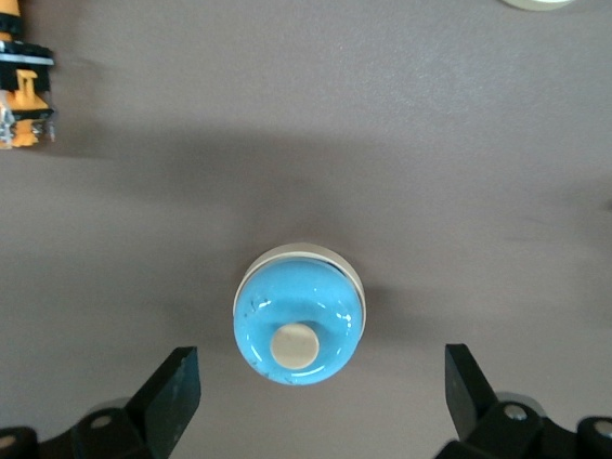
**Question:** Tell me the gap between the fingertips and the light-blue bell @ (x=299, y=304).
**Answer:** about 22 millimeters

